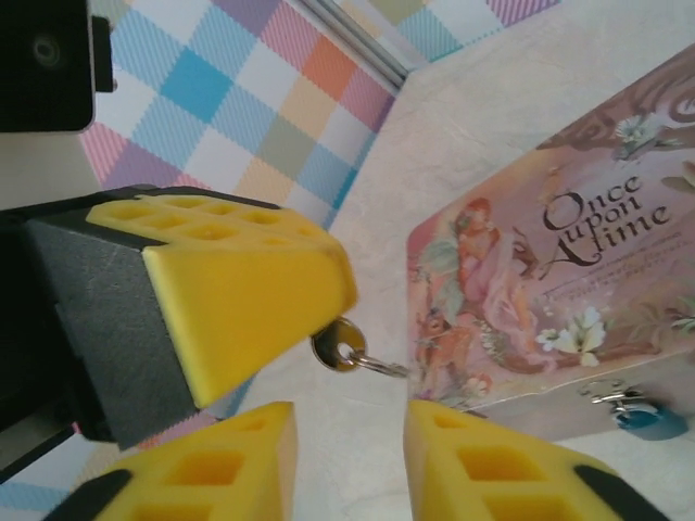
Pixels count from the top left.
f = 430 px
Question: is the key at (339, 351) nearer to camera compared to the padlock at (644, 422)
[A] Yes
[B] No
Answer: A

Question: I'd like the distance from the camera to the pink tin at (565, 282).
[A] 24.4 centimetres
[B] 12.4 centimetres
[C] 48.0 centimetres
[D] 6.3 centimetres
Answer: A

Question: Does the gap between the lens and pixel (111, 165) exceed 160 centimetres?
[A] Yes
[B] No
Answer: B

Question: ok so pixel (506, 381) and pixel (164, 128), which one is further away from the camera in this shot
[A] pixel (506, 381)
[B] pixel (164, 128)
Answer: B

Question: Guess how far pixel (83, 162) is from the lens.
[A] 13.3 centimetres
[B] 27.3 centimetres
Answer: A

